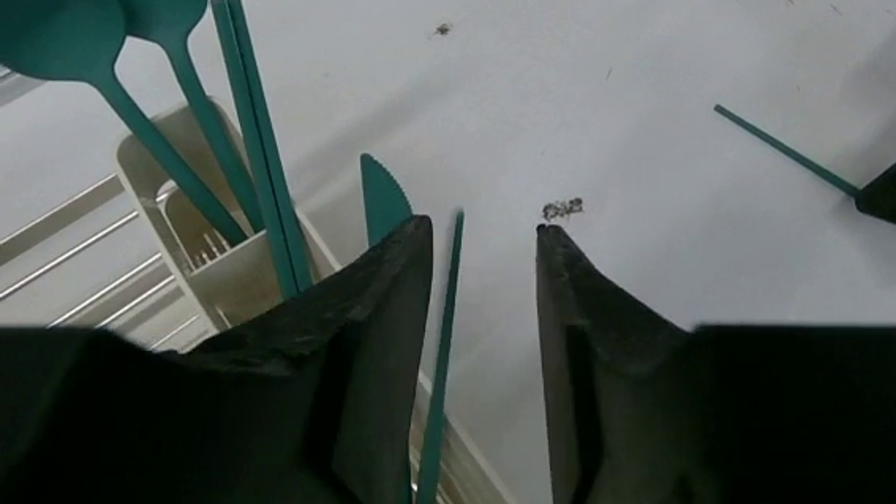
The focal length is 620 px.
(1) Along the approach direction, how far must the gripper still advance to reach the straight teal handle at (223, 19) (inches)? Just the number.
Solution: 2.8
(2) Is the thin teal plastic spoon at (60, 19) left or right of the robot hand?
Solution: left
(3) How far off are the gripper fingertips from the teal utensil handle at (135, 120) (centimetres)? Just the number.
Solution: 15.7
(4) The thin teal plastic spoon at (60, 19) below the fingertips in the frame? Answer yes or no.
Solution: No.
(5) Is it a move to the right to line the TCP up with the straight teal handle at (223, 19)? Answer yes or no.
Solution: No.
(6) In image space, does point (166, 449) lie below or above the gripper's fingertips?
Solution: Below.
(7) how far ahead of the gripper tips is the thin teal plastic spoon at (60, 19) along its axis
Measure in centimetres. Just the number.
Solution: 8.1
